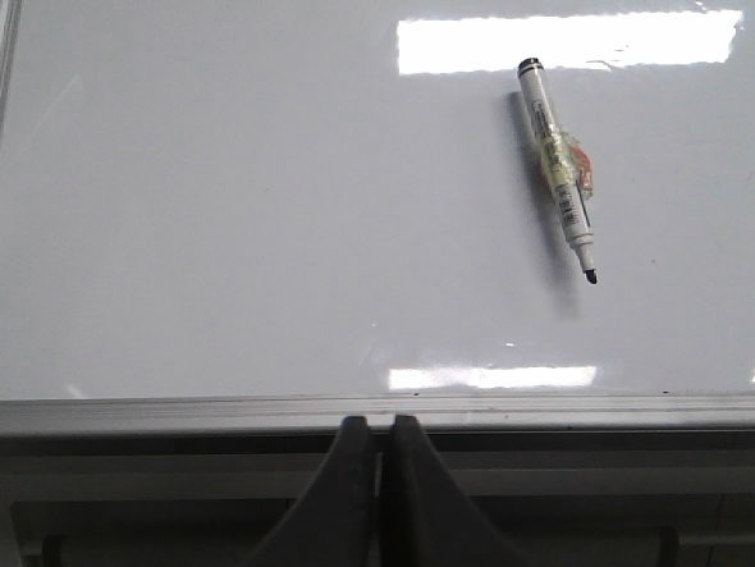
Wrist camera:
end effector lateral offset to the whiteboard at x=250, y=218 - left by 0.070 m
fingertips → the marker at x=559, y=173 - 0.270 m
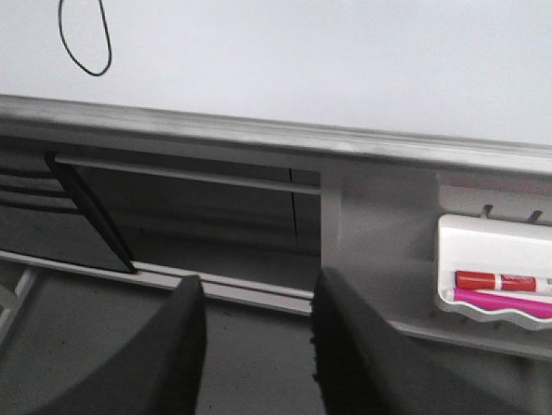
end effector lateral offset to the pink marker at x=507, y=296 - right by 0.216 m
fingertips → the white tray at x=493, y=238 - 0.370 m
